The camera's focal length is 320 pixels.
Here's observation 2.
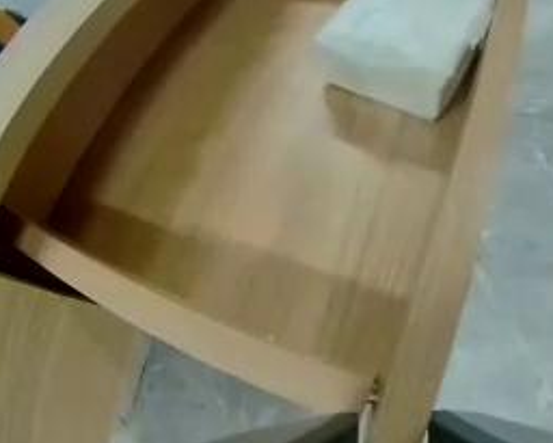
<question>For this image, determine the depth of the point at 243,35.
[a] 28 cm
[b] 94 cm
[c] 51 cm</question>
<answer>a</answer>
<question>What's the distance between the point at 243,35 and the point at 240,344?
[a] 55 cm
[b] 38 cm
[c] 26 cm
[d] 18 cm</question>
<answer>c</answer>
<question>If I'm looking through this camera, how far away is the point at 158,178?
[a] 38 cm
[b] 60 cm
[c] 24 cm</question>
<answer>c</answer>
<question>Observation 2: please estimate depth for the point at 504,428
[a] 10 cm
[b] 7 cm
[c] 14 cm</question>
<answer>b</answer>
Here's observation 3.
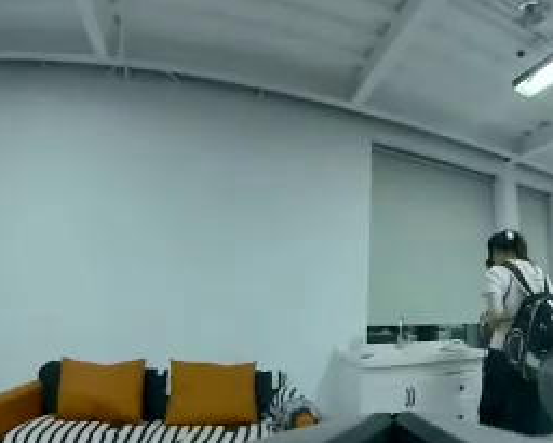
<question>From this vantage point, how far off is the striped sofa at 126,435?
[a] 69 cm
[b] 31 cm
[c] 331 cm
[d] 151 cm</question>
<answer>d</answer>
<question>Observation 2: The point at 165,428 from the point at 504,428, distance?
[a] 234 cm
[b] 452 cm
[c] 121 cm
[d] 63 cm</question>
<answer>d</answer>
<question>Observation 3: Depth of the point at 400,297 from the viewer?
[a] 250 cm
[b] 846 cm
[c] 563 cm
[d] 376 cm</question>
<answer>a</answer>
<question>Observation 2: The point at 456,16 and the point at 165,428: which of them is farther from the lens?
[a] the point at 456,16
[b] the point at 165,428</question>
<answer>b</answer>
